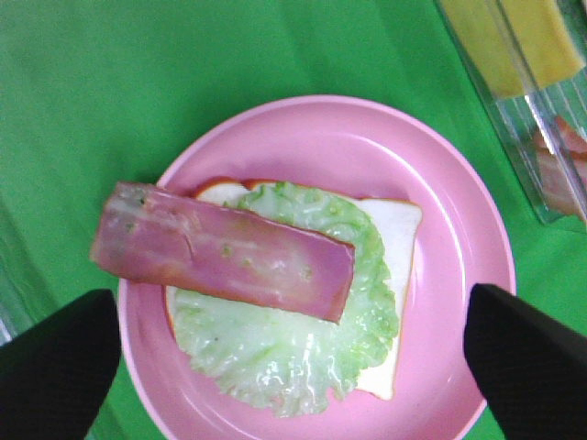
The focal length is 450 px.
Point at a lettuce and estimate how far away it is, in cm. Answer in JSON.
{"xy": [293, 352], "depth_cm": 23.2}
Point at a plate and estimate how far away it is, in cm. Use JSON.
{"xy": [449, 192], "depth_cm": 26.1}
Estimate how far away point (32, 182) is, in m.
0.236
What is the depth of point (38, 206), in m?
0.236
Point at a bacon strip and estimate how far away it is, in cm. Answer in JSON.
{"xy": [225, 252], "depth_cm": 21.9}
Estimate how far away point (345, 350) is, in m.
0.239
